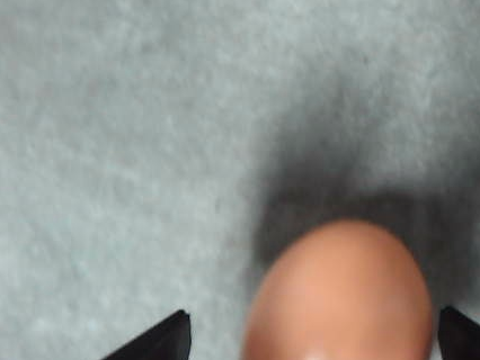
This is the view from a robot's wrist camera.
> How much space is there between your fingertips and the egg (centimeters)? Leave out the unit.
2.0
